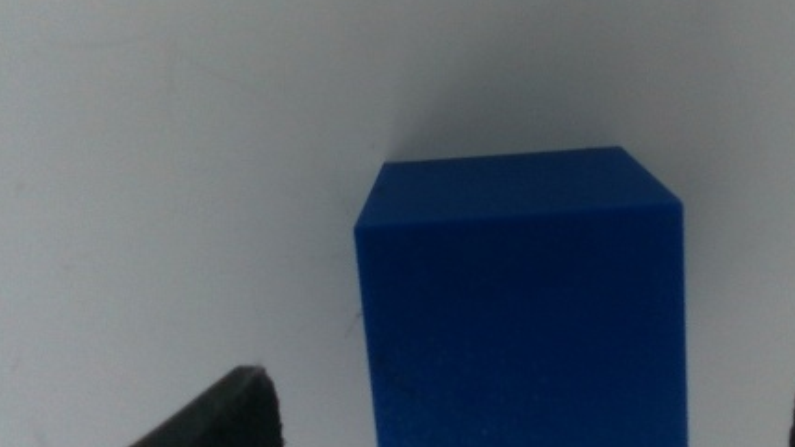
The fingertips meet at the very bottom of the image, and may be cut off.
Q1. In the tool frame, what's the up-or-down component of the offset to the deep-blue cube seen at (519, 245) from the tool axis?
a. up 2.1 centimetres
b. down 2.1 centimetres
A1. a. up 2.1 centimetres

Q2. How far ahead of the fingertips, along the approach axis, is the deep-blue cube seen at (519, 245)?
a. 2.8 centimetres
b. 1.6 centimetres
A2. b. 1.6 centimetres

